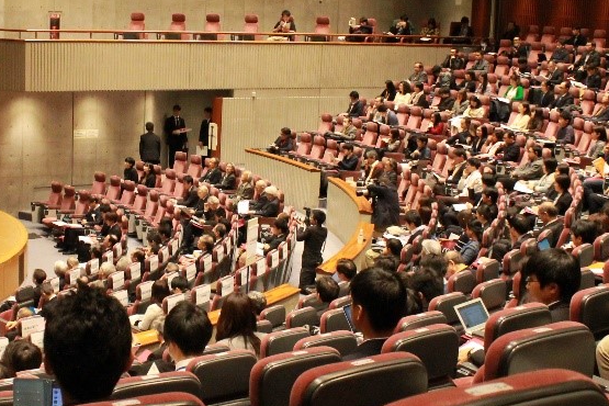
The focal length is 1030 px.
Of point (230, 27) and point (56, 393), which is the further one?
point (230, 27)

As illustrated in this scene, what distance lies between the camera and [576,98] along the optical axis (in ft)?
53.4

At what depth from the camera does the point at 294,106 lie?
69.4 ft

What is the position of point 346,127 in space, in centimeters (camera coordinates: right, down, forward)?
(73, -134, 1848)

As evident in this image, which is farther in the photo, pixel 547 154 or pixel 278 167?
pixel 278 167

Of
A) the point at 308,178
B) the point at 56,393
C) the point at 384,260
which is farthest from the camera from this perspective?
the point at 308,178

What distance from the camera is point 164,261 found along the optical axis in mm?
12417

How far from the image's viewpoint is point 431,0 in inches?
1023

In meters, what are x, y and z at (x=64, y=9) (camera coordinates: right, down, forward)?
(-4.95, -4.00, 20.75)

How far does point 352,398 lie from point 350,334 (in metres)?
2.32

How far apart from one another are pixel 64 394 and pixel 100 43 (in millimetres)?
16934

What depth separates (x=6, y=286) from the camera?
13.3 metres

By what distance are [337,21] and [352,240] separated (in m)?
13.2

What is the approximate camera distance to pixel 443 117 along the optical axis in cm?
1750

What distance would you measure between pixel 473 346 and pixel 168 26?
1766cm

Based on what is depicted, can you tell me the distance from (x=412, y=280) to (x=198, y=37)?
1383cm

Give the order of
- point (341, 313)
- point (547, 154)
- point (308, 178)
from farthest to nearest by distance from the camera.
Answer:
point (308, 178), point (547, 154), point (341, 313)

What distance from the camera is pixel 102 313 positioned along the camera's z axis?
2323 mm

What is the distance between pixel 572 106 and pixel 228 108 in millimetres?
7167

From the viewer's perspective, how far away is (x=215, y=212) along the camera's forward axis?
14.3 m

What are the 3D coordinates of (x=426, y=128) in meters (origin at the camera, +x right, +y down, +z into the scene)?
(2.05, -1.27, 17.78)

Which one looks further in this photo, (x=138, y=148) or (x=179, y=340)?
(x=138, y=148)

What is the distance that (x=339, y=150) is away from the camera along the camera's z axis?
680 inches
